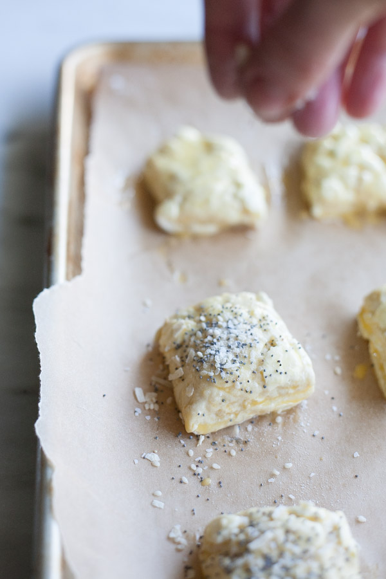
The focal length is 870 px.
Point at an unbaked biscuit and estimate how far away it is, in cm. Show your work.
Location: (233, 361)
Endpoints: (161, 350), (314, 376)
Apparent size = √((314 - 161)² + (376 - 350)²) = 155 px
Actual size ≈ 5.8 cm
Depth = focal length · actual size / apparent size = 870 · 5.8 / 155 = 32.6 cm
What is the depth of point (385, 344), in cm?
33.9
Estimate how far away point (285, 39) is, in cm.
28.4
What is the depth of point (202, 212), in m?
0.386
